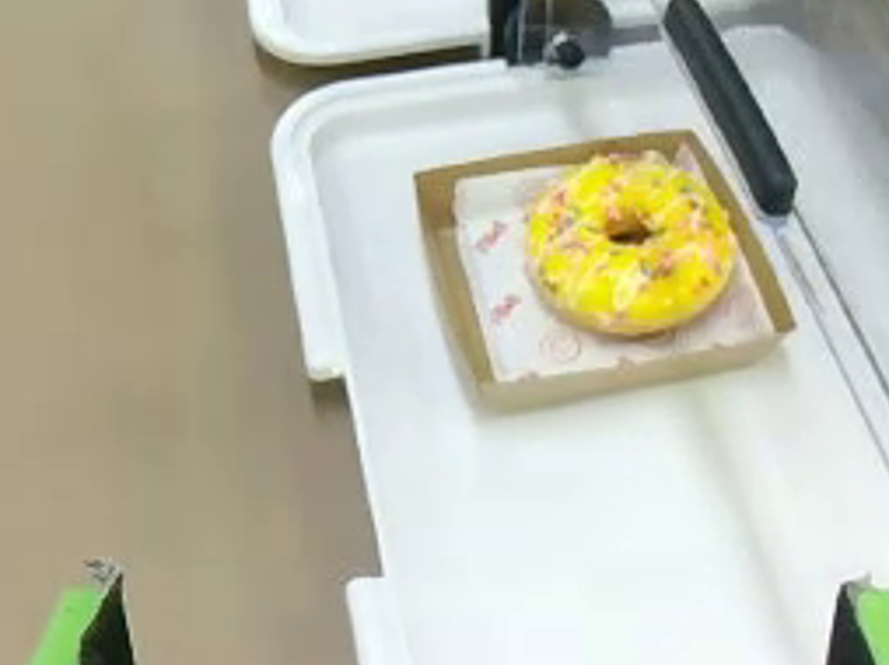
Measured horizontally, which side edge of the photo is a longer distance from the yellow donut: right or left?
(A) right (B) left
-> (B) left
Where would the box at pixel column 666, row 358 land, bottom or top, once the image is given a quarter-turn counterclockwise?
(A) bottom (B) top
-> (B) top
In photo terms, if a rope tied to the yellow donut is pulled rightwards, does the yellow donut move away from the centre or toward the centre?
(A) toward the centre (B) away from the centre
-> (B) away from the centre
